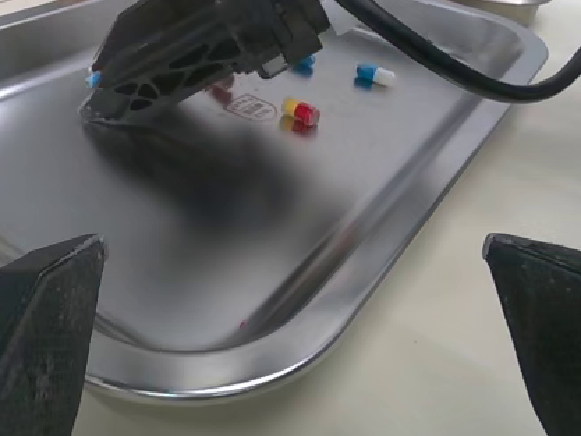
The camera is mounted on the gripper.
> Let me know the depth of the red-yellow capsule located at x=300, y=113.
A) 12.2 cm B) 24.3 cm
B
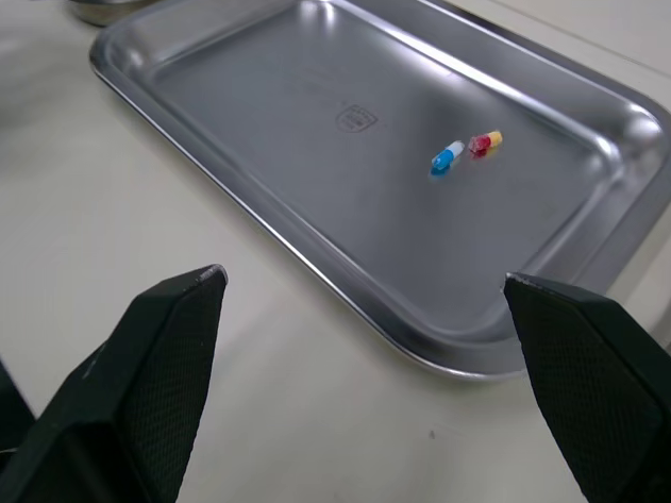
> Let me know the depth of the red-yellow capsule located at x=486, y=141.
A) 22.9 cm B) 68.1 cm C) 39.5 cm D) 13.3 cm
A
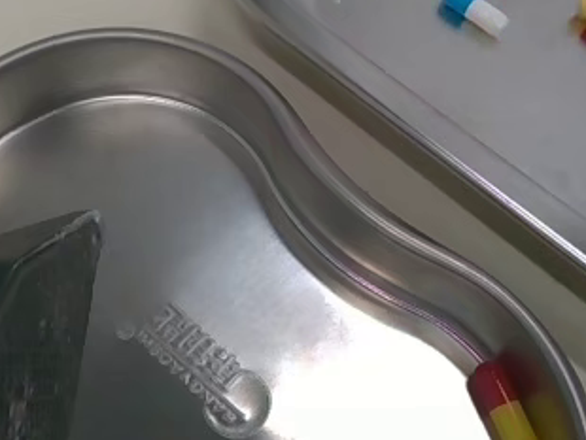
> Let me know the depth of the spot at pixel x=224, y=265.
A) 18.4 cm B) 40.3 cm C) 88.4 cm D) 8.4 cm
A
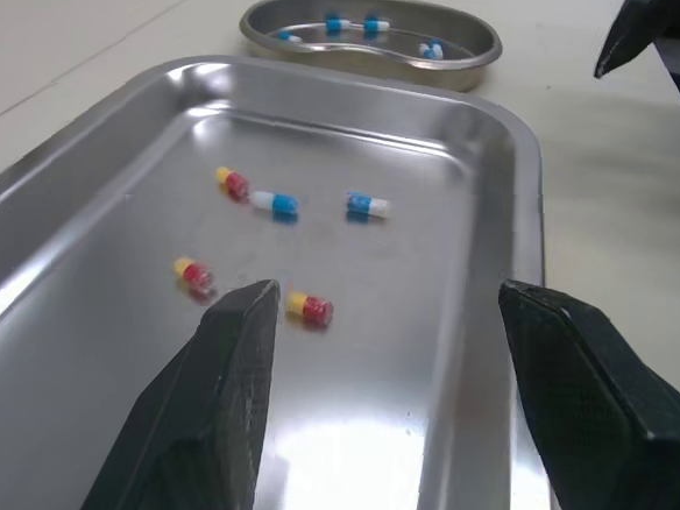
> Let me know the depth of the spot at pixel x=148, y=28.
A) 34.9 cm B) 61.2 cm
A
